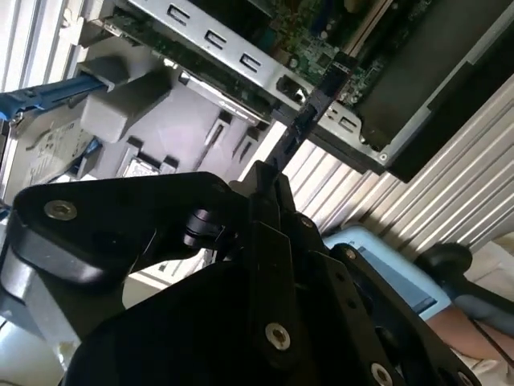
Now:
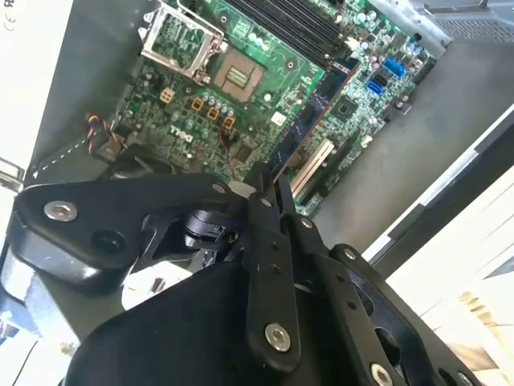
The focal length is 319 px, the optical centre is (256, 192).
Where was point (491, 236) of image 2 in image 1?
out of view
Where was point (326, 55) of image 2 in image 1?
out of view
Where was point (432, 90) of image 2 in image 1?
out of view
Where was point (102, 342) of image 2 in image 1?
on the gripper
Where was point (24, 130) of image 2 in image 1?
out of view
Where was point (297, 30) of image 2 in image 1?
out of view
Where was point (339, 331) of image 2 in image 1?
on the gripper
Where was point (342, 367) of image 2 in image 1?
on the gripper
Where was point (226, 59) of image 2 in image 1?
out of view
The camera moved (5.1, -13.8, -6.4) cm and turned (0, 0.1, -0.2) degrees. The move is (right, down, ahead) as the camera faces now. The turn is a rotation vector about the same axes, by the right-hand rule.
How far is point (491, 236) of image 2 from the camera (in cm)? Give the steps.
Match in image 1: out of view, so can't triangulate
Estimated depth ≈ 41.7 cm
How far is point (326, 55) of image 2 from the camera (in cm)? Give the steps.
Match in image 1: out of view, so can't triangulate
Estimated depth ≈ 30.2 cm
